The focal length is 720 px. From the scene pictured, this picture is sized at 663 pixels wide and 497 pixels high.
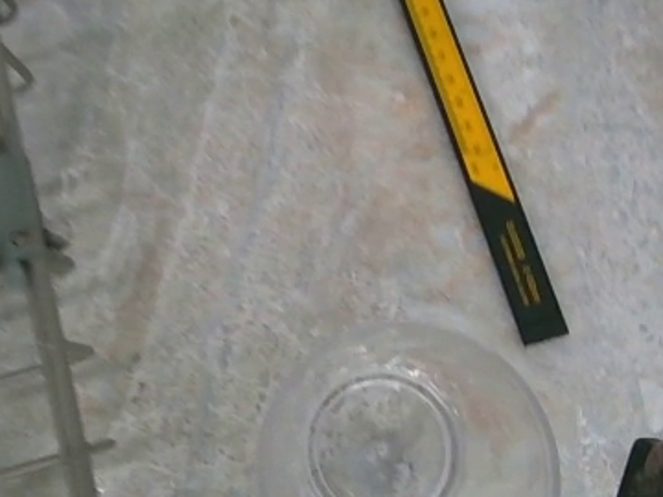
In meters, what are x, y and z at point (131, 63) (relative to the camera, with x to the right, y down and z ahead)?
(-0.082, -0.076, 0.286)

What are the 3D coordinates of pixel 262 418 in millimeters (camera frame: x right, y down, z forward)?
(-25, 61, 258)

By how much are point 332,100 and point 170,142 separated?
66 millimetres

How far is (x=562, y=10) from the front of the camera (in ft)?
0.962

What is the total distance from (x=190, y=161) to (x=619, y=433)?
182 mm

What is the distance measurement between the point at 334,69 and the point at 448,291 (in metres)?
0.098

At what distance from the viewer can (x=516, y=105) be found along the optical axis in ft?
0.933

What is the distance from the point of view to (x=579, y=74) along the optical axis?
0.288 m

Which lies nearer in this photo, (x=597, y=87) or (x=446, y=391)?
(x=446, y=391)

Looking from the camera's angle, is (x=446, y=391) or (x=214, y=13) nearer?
(x=446, y=391)

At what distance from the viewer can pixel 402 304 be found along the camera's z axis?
267 mm

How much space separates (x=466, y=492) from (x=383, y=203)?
10.6 cm

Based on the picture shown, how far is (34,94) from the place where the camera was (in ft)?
0.928

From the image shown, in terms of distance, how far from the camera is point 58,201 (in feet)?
0.897

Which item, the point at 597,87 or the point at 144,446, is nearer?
the point at 144,446

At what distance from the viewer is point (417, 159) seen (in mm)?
279

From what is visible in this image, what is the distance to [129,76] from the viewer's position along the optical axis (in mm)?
285

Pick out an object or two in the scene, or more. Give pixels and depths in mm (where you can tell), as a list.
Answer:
- clear cup (409,472)
- caliper (433,35): 282 mm
